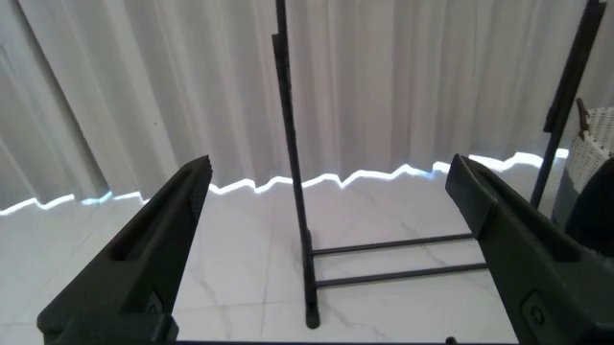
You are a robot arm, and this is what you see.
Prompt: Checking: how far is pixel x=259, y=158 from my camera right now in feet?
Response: 4.7 feet.

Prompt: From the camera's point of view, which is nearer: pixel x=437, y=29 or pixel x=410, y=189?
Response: Pixel x=437, y=29.

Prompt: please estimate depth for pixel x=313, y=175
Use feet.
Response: 4.8 feet.

